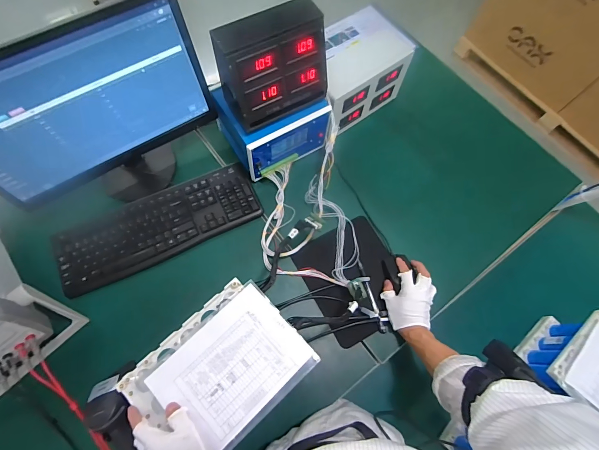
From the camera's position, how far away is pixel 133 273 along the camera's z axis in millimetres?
691

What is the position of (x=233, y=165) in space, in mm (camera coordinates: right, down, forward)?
(-155, -139, 761)

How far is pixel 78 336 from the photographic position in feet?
2.087

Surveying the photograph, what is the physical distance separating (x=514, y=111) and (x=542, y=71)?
0.789 ft

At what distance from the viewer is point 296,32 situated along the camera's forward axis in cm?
55.8

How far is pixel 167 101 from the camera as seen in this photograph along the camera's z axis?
655 mm

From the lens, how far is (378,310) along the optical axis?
2.209 ft

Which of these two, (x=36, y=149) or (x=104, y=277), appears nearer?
(x=36, y=149)

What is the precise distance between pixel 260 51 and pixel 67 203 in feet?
1.687

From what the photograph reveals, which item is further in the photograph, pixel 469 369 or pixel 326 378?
pixel 326 378

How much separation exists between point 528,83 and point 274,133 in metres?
1.691

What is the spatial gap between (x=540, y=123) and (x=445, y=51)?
0.640m

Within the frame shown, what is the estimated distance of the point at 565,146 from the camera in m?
1.679

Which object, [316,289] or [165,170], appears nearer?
[316,289]

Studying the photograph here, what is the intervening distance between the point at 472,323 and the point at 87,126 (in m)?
0.925

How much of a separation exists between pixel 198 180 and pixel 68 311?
1.207ft

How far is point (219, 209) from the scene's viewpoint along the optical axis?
729mm

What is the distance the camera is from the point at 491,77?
1812mm

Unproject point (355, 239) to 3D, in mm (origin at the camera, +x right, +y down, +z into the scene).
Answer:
(128, 33, 736)

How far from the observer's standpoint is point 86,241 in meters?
0.688

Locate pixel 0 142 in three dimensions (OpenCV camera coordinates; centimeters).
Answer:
(-49.6, -13.7, 53.5)

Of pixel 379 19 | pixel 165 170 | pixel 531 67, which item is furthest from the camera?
pixel 531 67

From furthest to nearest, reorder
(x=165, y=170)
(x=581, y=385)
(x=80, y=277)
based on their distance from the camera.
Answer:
(x=165, y=170)
(x=80, y=277)
(x=581, y=385)
